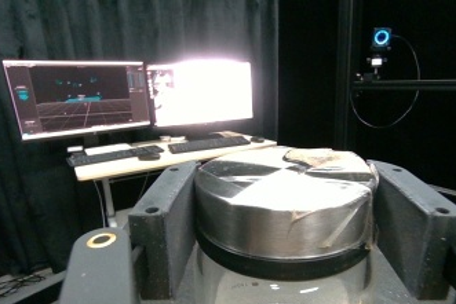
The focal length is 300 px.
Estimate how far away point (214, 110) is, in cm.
183.2
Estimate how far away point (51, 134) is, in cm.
147.9
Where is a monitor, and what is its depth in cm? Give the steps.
Pixel: (79, 98)
Endpoints: (74, 61), (81, 135)
Span in the image = √((81 - 74)² + (135 - 61)²) = 74 px
Physical span ≈ 36.3 cm
Depth = focal length × physical span / span in the image = 300 × 36.3 / 74 = 147.2 cm
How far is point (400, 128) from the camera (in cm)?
121.5
